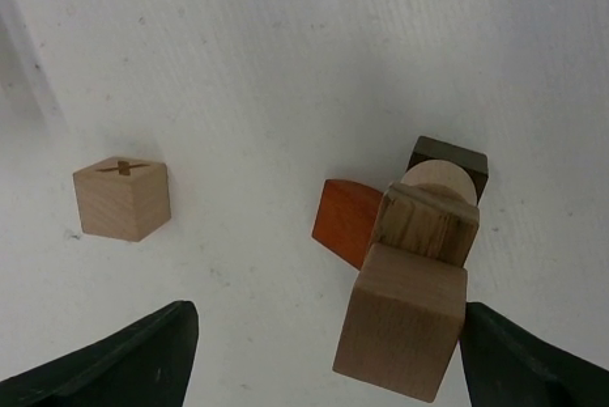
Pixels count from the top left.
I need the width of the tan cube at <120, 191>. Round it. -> 4 centimetres
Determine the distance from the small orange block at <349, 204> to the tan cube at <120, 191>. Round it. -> 10 centimetres
